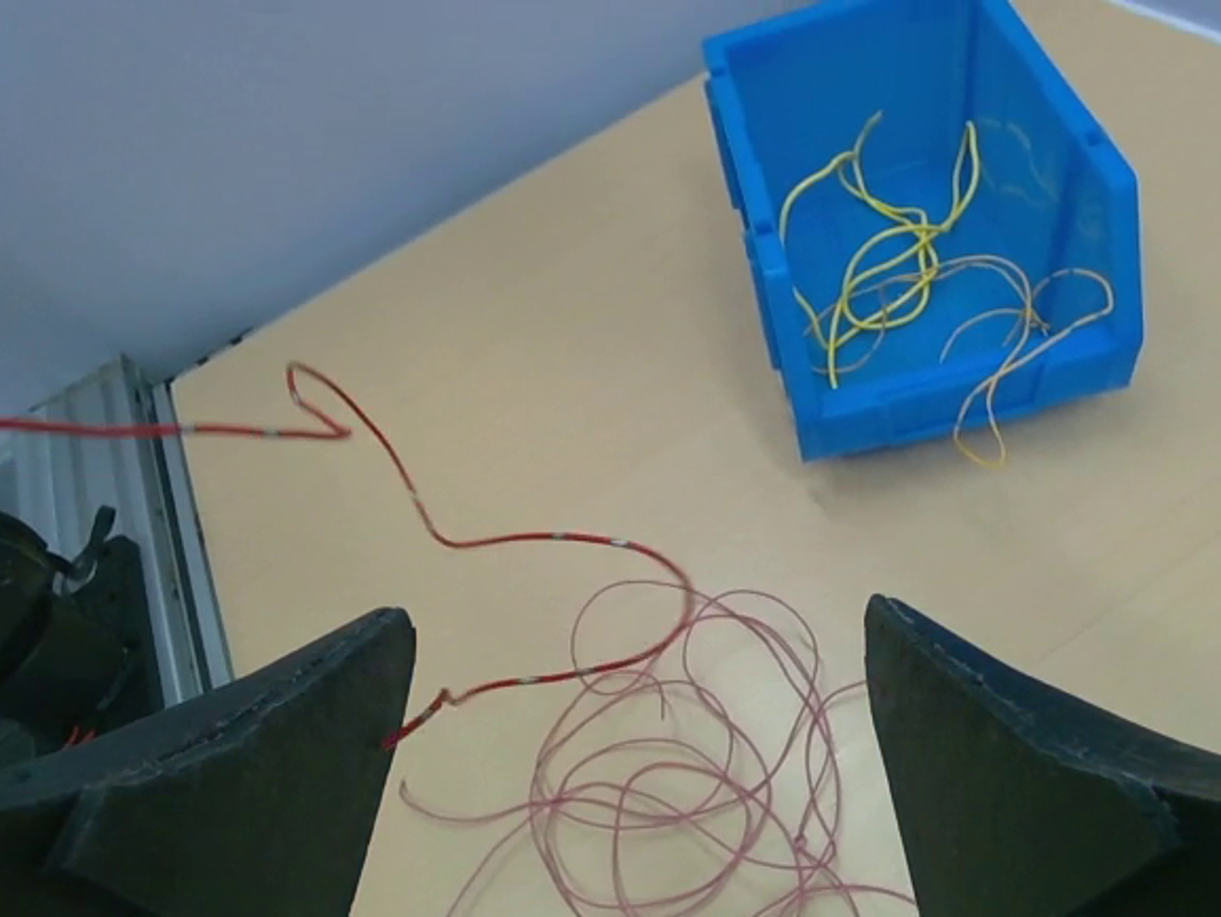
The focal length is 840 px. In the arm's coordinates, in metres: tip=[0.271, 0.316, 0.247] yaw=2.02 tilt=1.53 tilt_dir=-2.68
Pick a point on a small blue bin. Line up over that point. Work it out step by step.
Small blue bin: pixel (799, 79)
Going straight down, the gripper lands at: (787, 899)
Error right in the image ≈ 0.057 m
Error up in the image ≈ 0.397 m
Image right, in the arm's axes = (cos(yaw), sin(yaw)) = (cos(2.02), sin(2.02)) = (-0.434, 0.901)
Image up, in the arm's axes = (-sin(yaw), cos(yaw)) = (-0.901, -0.434)
Move = error right × image right + error up × image up = 0.057 × (-0.434, 0.901) + 0.397 × (-0.901, -0.434) = (-0.382, -0.121) m
Goal = tip + move = (0.271, 0.316) + (-0.382, -0.121) = (-0.111, 0.195) m
Distance to move = √((-0.382)² + (-0.121)²) = 0.401 m
Lined up before the move (within 0.02 m)? 0.401 ≥ 0.02, so no
